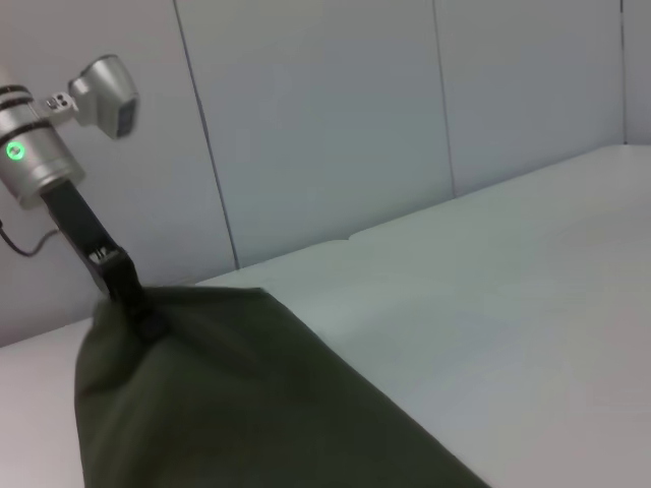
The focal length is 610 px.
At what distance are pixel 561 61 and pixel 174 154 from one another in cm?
68.5

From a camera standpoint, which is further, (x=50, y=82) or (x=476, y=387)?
(x=50, y=82)

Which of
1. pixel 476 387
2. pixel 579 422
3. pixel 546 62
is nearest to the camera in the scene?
pixel 579 422

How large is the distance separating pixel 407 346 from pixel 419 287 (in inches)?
5.57

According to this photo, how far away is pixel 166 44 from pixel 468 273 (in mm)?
471

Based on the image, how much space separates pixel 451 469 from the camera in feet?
1.239

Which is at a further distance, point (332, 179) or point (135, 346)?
point (332, 179)

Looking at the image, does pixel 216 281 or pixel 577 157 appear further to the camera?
pixel 577 157

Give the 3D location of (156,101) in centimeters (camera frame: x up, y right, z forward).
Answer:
(18.6, -22.5, 79.3)

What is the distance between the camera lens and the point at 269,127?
86.5cm

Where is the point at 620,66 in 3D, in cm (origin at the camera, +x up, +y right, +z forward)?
(32.7, 52.5, 113.1)

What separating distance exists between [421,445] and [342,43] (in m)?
0.645

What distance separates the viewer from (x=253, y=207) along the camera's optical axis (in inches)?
34.59

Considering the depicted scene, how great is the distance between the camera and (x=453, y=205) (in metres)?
0.973

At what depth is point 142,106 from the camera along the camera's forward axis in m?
0.788

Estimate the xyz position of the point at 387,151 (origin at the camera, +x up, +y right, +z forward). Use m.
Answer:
(0.147, 0.086, 0.958)

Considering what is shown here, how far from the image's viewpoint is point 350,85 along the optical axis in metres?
0.907

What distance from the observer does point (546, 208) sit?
86.5cm

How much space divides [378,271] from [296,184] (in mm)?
222

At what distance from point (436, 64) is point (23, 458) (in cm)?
77.0

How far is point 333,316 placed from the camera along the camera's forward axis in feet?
2.114

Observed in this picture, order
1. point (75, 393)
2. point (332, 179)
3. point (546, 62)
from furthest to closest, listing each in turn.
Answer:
point (546, 62)
point (332, 179)
point (75, 393)

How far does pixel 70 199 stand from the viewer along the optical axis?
448mm
